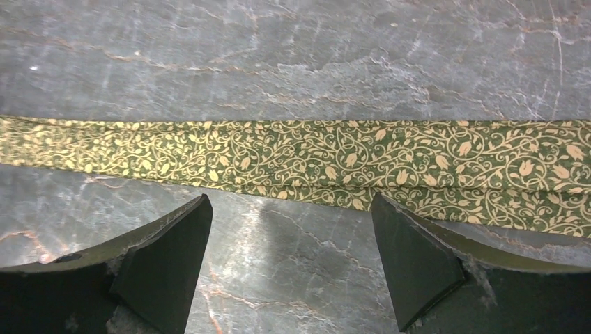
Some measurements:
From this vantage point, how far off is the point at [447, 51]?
approximately 17.6 cm
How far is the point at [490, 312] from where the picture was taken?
approximately 6.0 cm
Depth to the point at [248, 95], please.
approximately 20.3 cm
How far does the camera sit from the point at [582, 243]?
approximately 14.6 cm
